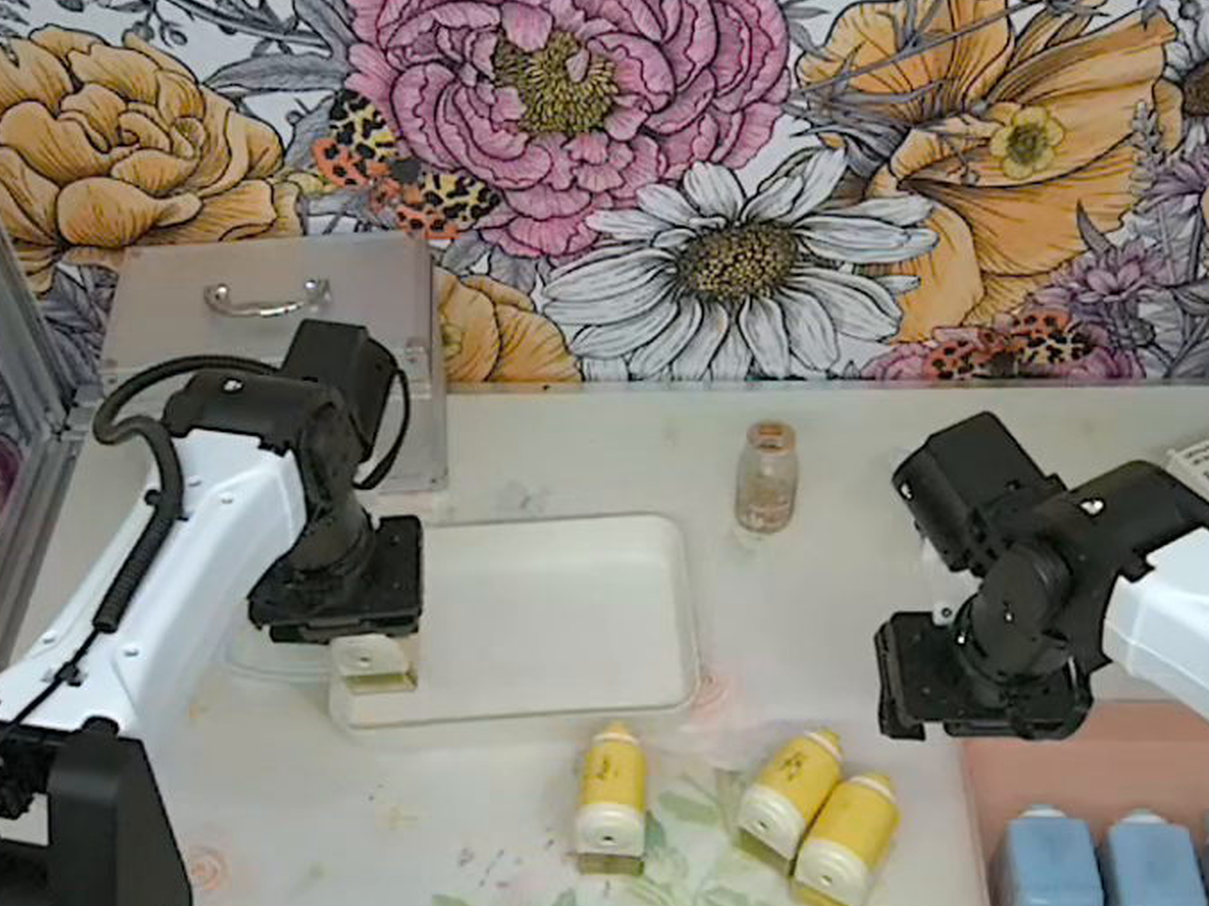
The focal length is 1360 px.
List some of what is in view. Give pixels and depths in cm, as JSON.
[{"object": "small glass bottle", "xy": [767, 486], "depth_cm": 112.7}]
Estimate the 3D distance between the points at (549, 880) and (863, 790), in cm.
22.9
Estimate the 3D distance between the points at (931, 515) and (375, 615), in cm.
33.4
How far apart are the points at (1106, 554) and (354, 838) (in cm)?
61.2
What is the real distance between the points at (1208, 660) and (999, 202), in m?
0.645
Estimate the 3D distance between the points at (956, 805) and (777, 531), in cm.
27.1
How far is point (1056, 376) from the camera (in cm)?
127.9
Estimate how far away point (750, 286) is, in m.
1.194
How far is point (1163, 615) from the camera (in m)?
0.564
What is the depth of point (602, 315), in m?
1.215
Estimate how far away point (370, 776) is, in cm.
98.9
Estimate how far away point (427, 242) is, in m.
1.150
